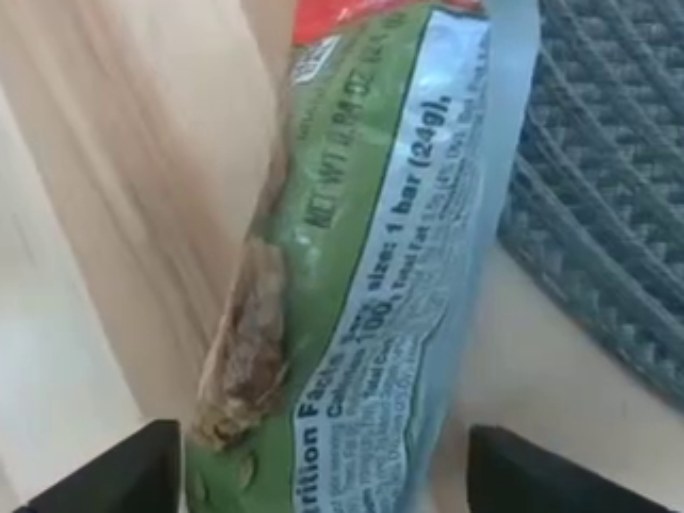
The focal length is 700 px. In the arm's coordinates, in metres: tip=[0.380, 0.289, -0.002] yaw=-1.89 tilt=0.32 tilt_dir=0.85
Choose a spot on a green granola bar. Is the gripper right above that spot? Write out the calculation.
Green granola bar: pixel (354, 345)
Going straight down, the gripper lands at: (327, 444)
Gap right in the picture: about 0.006 m
Gap up in the picture: about 0.021 m
Picture right, in the arm's axes = (cos(yaw), sin(yaw)) = (cos(-1.89), sin(-1.89)) = (-0.314, -0.949)
Picture up, in the arm's axes = (-sin(yaw), cos(yaw)) = (0.949, -0.314)
Move = gap right * picture right + gap up * picture up = 0.006 * (-0.314, -0.949) + 0.021 * (0.949, -0.314) = (0.018, -0.012) m
New position = tip + move = (0.380, 0.289) + (0.018, -0.012) = (0.398, 0.277) m
Length of the move = sqrt(0.018^2 + (-0.012)^2) = 0.022 m
Lined up (within 0.02 m)? 0.022 >= 0.02, so no
